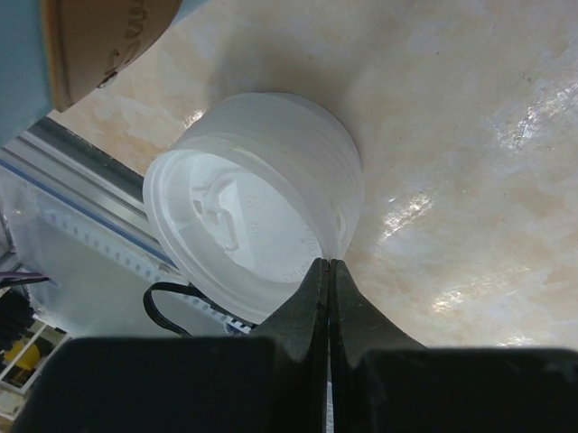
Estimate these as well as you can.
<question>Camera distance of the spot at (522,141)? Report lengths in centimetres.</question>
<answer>14.9 cm.</answer>
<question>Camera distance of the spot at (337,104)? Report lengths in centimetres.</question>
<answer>17.3 cm.</answer>
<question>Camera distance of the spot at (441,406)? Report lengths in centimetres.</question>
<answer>2.9 cm.</answer>
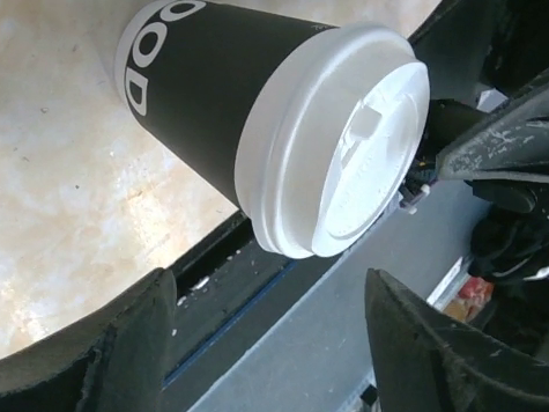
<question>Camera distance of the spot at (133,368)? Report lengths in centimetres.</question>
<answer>9.8 cm.</answer>
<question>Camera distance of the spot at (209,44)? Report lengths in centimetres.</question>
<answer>18.0 cm.</answer>
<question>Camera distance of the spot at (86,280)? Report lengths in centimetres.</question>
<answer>26.8 cm.</answer>
